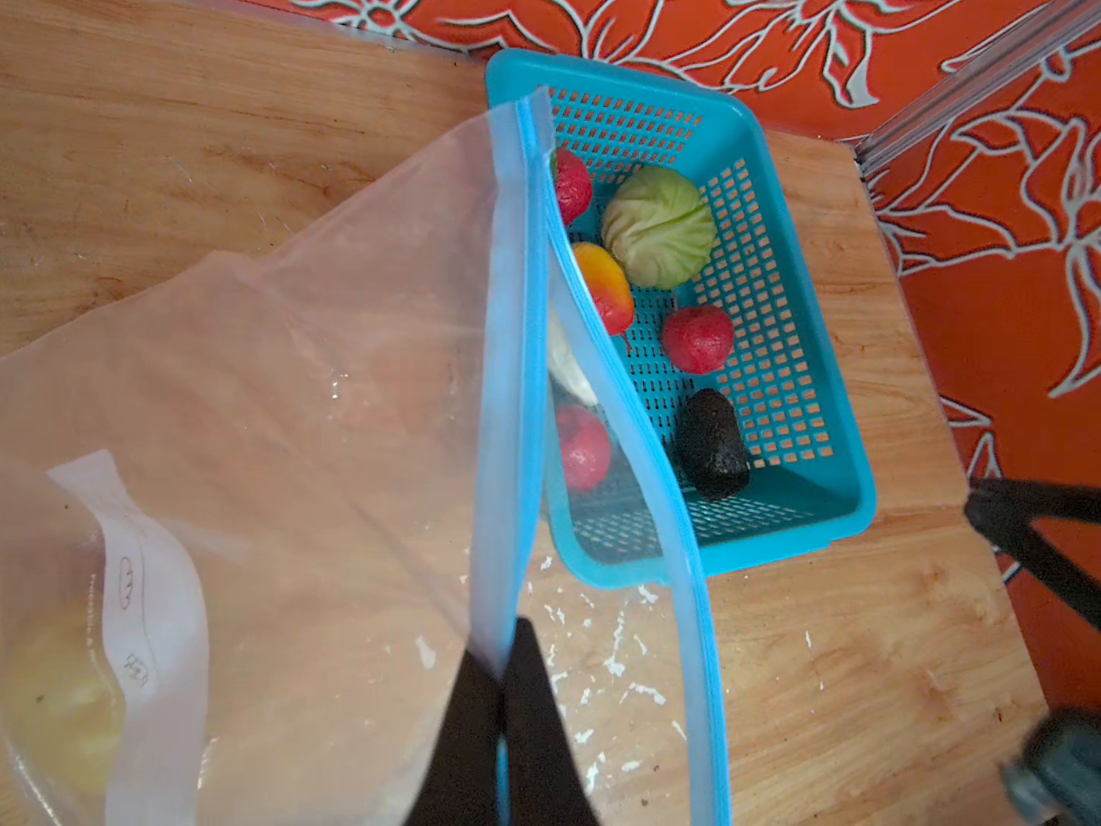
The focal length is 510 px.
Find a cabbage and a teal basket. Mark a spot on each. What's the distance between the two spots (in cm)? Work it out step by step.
Cabbage: at (658, 226), depth ≈ 41.6 cm
Teal basket: at (632, 119), depth ≈ 44.3 cm
Difference across the image ≈ 9.5 cm
Depth difference = 44.3 - 41.6 = 2.7 cm
Distance = √(difference across the image² + depth difference²) = √(9.5² + 2.7²) = 9.9 cm
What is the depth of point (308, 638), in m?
0.31
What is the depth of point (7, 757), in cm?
25.5
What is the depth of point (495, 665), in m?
0.08
